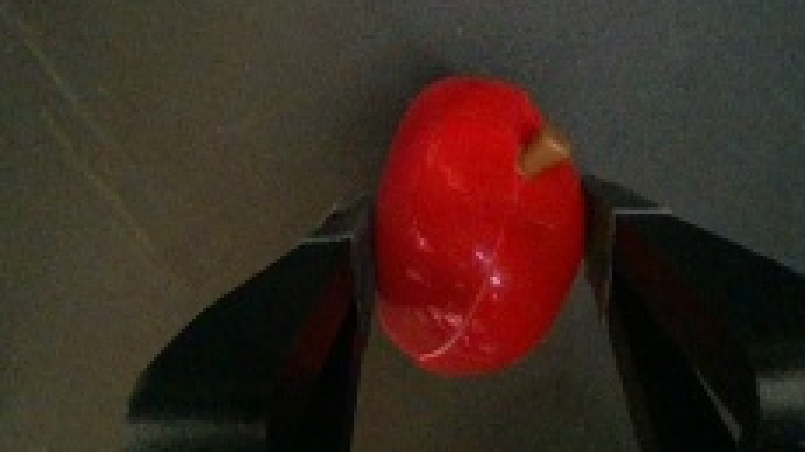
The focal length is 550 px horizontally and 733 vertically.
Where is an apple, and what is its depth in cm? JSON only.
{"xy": [481, 226], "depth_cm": 12.0}
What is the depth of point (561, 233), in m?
0.125
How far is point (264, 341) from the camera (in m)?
0.081
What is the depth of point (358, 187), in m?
0.180
